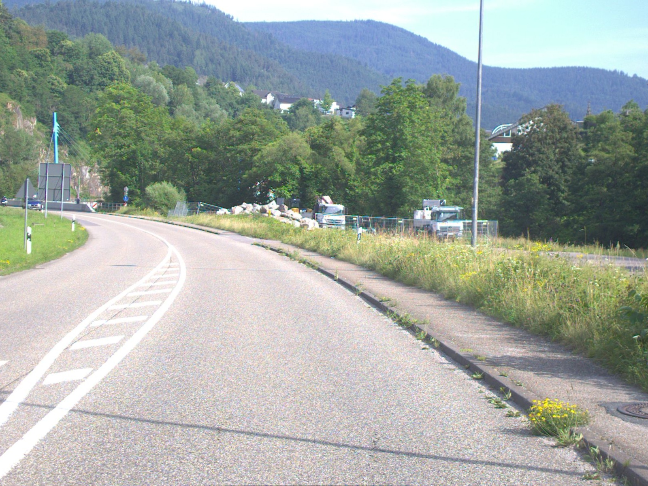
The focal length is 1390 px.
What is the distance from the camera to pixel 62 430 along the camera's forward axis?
9941 millimetres

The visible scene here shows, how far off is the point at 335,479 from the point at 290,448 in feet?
3.91

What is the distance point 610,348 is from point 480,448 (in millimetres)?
5081

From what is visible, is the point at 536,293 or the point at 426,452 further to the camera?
the point at 536,293

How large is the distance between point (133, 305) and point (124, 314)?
2196mm

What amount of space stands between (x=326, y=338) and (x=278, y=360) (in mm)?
2817

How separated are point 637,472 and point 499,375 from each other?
505cm

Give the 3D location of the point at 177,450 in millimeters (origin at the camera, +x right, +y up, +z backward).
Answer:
(-974, -1366, -9186)

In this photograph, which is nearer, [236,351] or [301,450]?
[301,450]

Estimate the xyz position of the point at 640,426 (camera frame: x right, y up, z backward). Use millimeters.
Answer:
(2296, -1327, -10134)

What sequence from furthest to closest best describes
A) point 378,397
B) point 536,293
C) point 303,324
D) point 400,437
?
point 303,324 > point 536,293 > point 378,397 > point 400,437

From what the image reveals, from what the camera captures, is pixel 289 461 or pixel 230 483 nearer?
pixel 230 483

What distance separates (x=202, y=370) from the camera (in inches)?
551

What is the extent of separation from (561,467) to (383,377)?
4.89m

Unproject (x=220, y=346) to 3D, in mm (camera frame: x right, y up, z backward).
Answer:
(-1248, -1234, -16644)

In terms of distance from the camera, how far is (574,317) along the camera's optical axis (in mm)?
16343

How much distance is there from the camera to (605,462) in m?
8.70

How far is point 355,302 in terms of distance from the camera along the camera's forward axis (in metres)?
25.0

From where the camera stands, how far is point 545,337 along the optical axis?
17.4 m

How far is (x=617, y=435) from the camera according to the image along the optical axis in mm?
9670

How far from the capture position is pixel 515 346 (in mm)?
16125

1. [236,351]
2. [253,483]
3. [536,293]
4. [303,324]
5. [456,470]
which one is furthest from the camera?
[303,324]

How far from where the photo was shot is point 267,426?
33.4 feet
